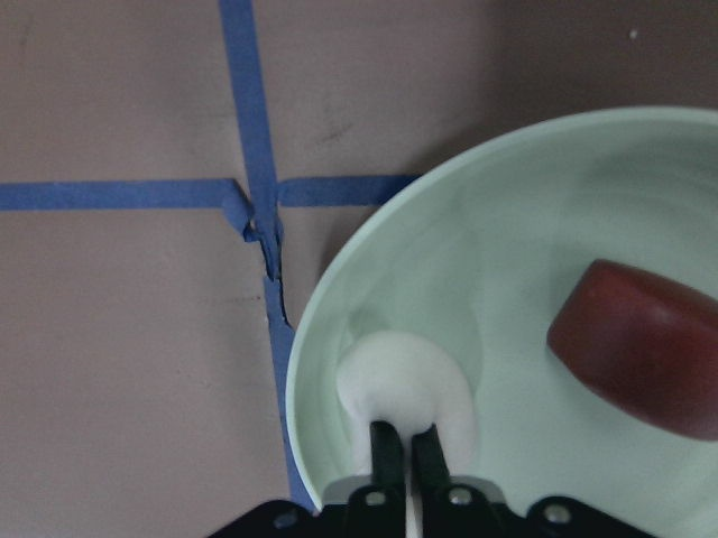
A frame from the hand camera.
the spot at (297, 304) camera range	7.4 inches.
measured distance the spot at (399, 146) to the spot at (614, 195)	2.6 inches.
estimated depth of the spot at (266, 187)	6.8 inches.
